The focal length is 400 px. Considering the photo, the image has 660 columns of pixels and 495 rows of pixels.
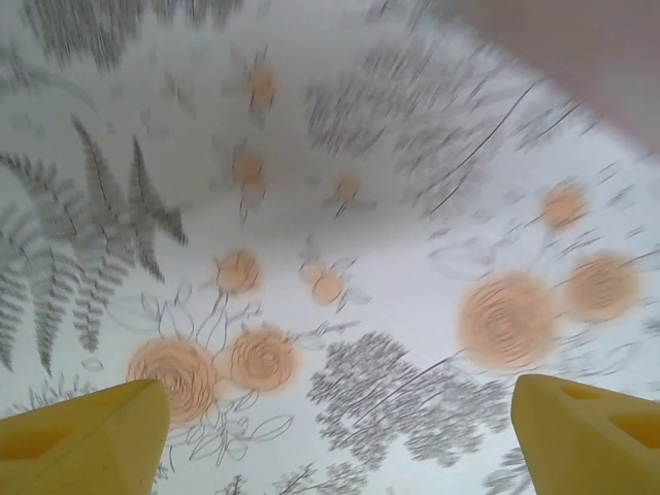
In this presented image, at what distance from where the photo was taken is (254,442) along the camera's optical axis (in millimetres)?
177

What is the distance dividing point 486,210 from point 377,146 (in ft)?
0.172

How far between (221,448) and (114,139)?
0.142 metres

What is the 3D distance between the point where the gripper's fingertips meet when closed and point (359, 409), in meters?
0.089

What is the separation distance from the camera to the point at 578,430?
7.1 centimetres

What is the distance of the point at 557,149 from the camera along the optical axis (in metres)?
0.164

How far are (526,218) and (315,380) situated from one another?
113 millimetres

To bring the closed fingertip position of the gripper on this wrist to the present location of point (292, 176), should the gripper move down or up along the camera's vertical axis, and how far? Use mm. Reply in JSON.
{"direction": "up", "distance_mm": 64}

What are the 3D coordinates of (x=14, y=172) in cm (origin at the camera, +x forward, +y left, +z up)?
(17.3, 13.8, 3.3)

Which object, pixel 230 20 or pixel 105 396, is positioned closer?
pixel 105 396

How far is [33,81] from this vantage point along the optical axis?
170 millimetres

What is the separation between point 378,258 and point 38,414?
4.88 inches

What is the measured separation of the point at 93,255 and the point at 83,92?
0.229 ft

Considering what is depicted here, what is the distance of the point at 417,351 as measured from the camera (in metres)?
0.172

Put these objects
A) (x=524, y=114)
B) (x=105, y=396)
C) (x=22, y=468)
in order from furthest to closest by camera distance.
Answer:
(x=524, y=114) → (x=105, y=396) → (x=22, y=468)

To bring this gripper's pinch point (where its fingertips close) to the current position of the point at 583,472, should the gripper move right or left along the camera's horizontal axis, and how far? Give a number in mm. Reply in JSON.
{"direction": "right", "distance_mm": 42}

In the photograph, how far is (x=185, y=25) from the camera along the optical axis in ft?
0.546

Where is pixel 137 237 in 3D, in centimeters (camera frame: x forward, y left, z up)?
(17.3, 8.5, 0.5)

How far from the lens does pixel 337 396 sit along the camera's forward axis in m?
0.174

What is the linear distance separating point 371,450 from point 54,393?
0.473 feet

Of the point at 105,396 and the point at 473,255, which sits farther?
the point at 473,255

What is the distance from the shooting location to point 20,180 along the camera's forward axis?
173 mm

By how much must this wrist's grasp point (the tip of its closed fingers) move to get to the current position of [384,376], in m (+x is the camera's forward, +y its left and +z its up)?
(0.079, -0.020, -0.021)

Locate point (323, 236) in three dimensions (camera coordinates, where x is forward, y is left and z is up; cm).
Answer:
(17.0, 0.4, 0.5)

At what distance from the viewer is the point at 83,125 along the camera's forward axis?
0.170m

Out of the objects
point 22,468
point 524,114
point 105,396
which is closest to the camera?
point 22,468
